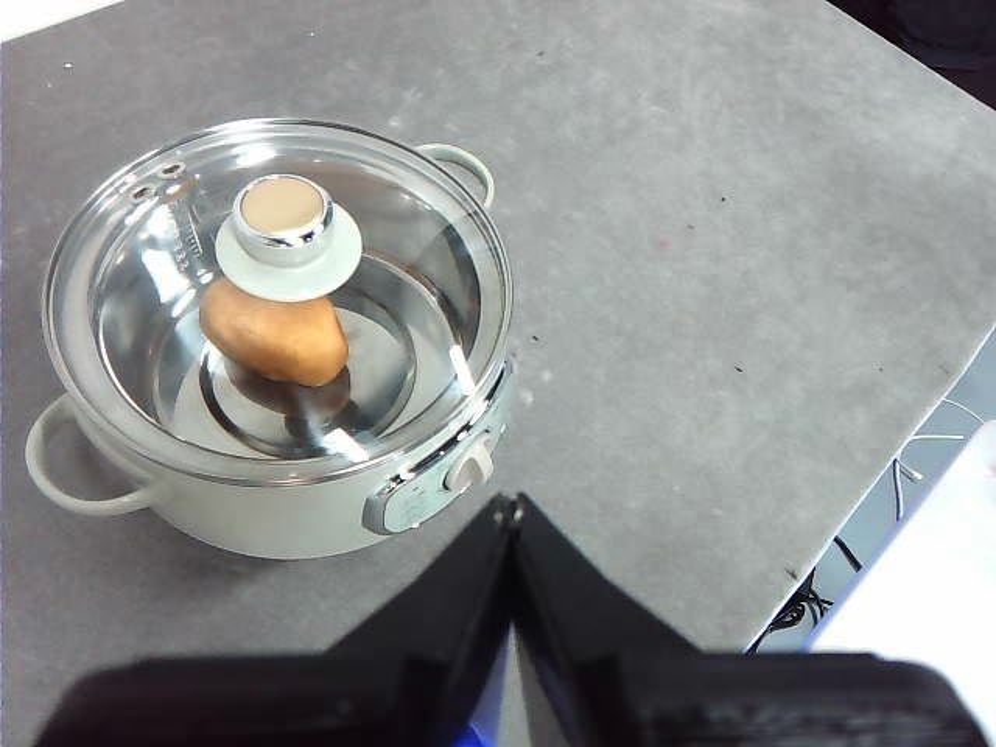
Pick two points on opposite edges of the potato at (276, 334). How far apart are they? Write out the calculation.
Real size ≈ 8.8 cm
Edge pixels: (200, 321), (348, 348)
Size in pixels = √((348 - 200)² + (348 - 321)²) = 150 px
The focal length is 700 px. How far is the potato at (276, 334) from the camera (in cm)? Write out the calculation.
Depth = focal length × real size / size in pixels = 700 × 8.8 / 150 = 41.1 cm
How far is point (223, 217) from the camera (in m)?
0.437
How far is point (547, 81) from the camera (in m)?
0.710
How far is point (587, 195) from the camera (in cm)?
64.0
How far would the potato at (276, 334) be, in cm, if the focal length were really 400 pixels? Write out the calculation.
Depth = focal length × real size / size in pixels = 400 × 8.8 / 150 = 23.5 cm
